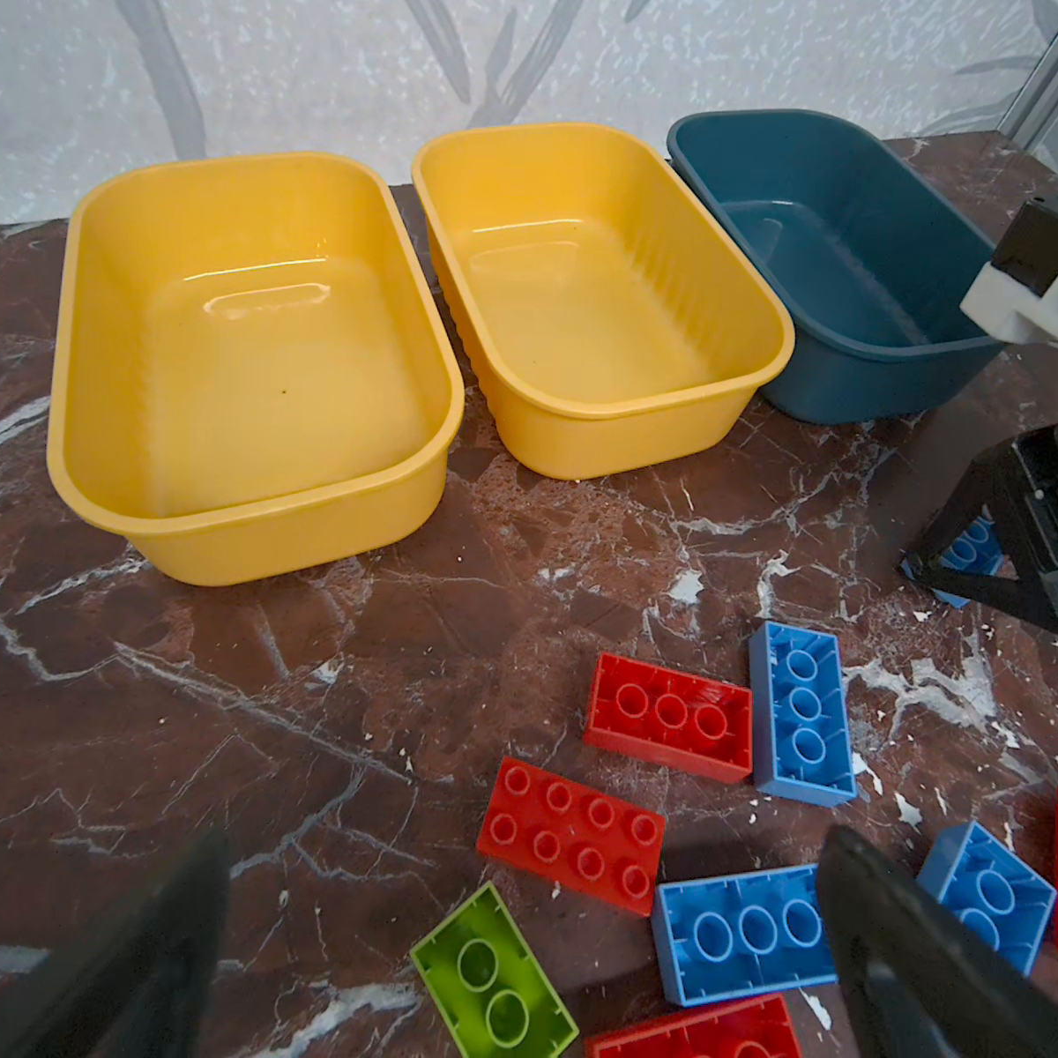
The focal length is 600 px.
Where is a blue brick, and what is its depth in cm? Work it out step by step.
Pixel: (803, 758)
Edge pixels: (754, 715), (846, 711)
Size in pixels = √((846 - 754)² + (715 - 711)²) = 92 px
Actual size ≈ 4.0 cm
Distance = focal length · actual size / size in pixels = 600 · 4.0 / 92 = 26.1 cm
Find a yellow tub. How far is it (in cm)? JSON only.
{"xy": [257, 409], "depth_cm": 32.7}
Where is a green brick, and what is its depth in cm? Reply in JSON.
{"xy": [503, 1011], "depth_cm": 18.7}
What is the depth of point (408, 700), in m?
0.255
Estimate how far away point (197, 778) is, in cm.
23.2
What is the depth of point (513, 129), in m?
0.391
